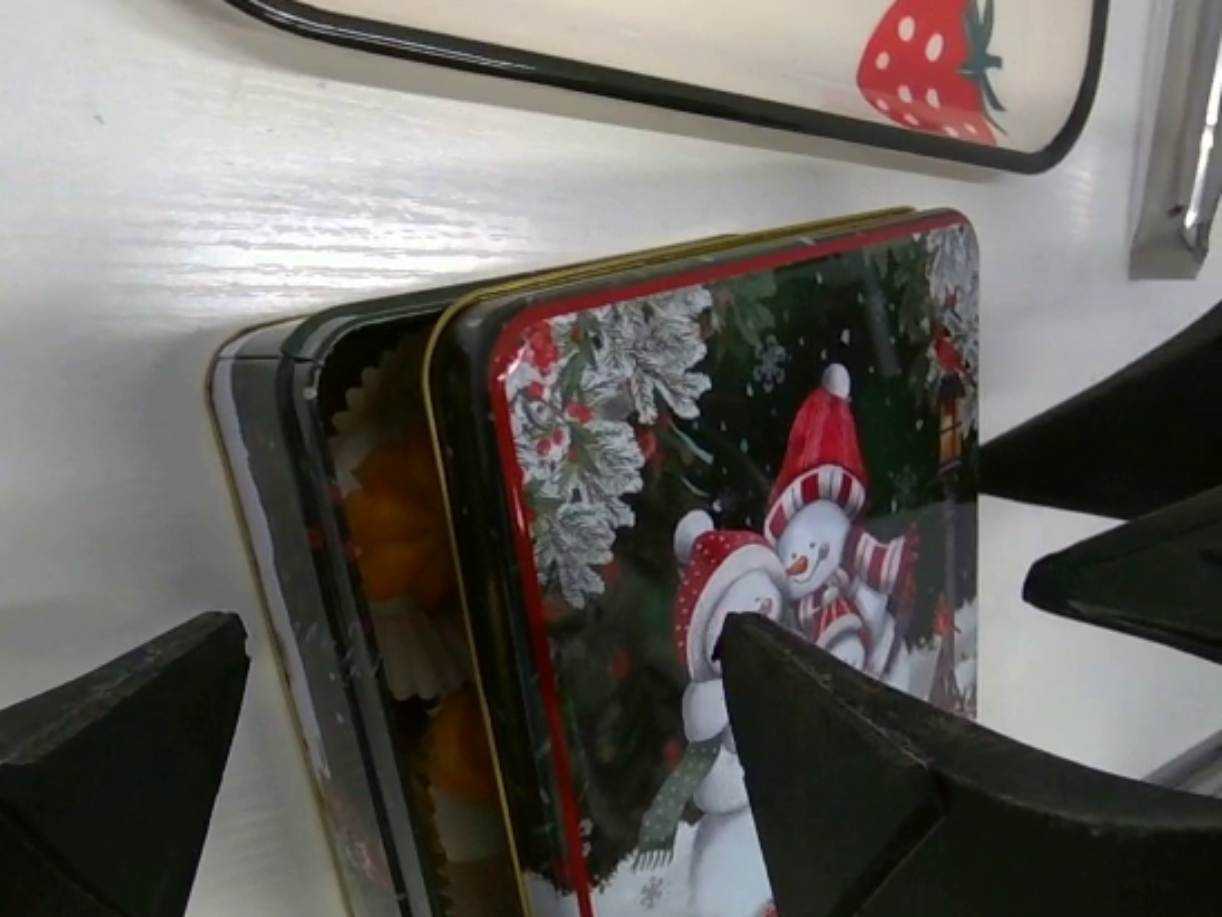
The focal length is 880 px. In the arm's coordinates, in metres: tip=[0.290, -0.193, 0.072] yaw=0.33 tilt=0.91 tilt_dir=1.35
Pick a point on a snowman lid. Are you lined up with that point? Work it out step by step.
Snowman lid: at (754, 543)
Spot straight below the gripper: (480, 627)
Offset right in the picture ≈ 0.063 m
Offset up in the picture ≈ 0.009 m
Picture right, in the arm's axes = (cos(yaw), sin(yaw)) = (cos(0.33), sin(0.33)) = (0.946, 0.324)
Picture up, in the arm's axes = (-sin(yaw), cos(yaw)) = (-0.324, 0.946)
Move = offset right × picture right + offset up × picture up = 0.063 × (0.946, 0.324) + 0.009 × (-0.324, 0.946) = (0.057, 0.029) m
New position = tip + move = (0.290, -0.193) + (0.057, 0.029) = (0.347, -0.164) m
Length of the move = √(0.057² + 0.029²) = 0.064 m
Lined up (within 0.02 m)? 0.064 ≥ 0.02, so no
